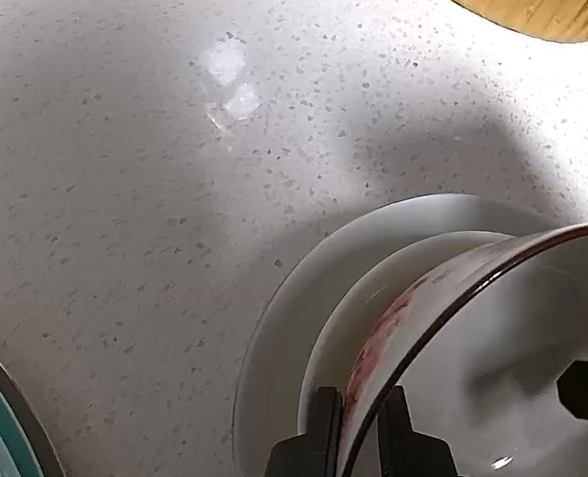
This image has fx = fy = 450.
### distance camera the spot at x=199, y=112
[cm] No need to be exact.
24

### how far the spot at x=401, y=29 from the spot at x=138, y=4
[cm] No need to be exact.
18

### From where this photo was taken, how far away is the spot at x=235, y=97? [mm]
240

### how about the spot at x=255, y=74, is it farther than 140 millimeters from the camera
Yes

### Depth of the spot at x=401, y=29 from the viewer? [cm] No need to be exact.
28

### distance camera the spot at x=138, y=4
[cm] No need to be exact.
27

